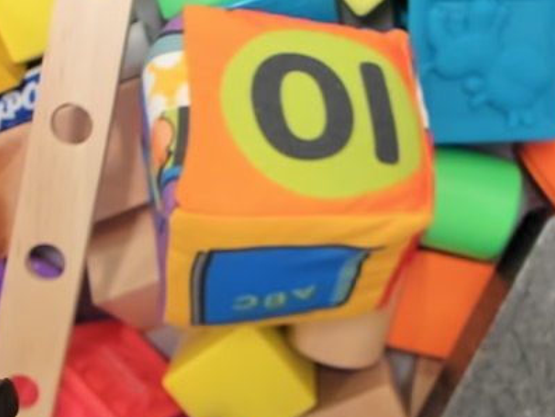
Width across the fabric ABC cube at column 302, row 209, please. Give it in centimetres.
Around 7.0 cm
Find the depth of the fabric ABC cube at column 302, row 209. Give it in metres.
Around 0.188 m
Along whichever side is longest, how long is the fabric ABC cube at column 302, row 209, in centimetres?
Around 9.9 cm
